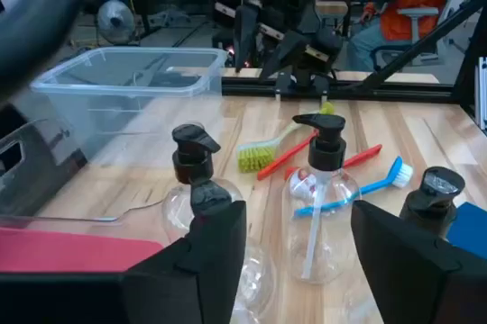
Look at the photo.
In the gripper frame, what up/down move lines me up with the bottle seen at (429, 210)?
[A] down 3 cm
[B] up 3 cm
[A]
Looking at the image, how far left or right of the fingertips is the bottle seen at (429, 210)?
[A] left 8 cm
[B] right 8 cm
[B]
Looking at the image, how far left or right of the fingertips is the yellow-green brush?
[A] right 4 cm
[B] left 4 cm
[B]
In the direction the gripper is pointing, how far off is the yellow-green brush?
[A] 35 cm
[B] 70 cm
[A]
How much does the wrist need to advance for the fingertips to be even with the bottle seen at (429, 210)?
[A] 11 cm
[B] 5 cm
[B]
